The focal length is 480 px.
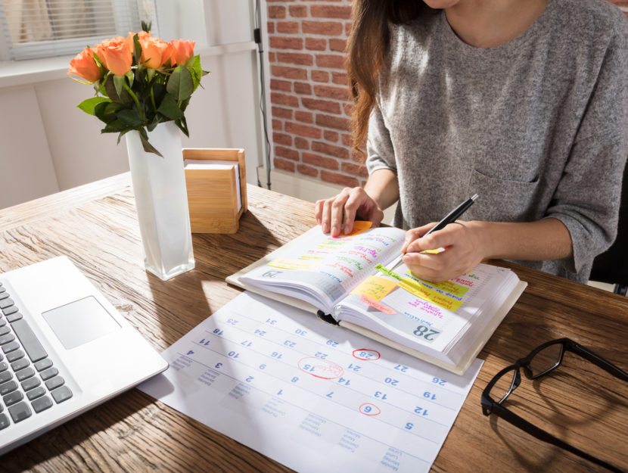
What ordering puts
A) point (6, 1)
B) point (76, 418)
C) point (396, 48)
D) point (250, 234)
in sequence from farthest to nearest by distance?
point (6, 1), point (396, 48), point (250, 234), point (76, 418)

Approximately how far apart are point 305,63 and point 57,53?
1142 millimetres

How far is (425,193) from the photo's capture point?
44.8 inches

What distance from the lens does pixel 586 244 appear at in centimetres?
87

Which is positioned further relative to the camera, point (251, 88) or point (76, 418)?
point (251, 88)

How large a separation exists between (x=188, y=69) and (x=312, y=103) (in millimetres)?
1902

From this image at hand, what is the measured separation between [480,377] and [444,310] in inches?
4.3

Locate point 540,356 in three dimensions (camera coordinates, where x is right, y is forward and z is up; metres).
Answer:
(0.28, 0.60, -0.15)

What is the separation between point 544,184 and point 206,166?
0.68 metres

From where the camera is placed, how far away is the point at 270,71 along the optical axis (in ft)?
8.64

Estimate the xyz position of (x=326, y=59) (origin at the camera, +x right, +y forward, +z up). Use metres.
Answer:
(0.06, 2.37, 0.88)

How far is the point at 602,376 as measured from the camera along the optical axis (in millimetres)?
569

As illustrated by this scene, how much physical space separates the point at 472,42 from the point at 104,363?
923 millimetres

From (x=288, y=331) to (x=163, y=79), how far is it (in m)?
0.39

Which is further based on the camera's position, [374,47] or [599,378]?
[374,47]

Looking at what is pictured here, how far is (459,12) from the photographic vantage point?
103 cm

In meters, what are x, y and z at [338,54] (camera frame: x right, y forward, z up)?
(0.12, 2.32, 0.88)

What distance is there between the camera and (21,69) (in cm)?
184

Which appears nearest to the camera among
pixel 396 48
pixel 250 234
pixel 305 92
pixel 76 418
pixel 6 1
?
pixel 76 418

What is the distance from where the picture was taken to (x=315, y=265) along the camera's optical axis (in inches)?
29.5

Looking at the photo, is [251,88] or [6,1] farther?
[251,88]

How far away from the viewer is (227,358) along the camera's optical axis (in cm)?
60

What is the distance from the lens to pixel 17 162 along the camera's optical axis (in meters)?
1.82
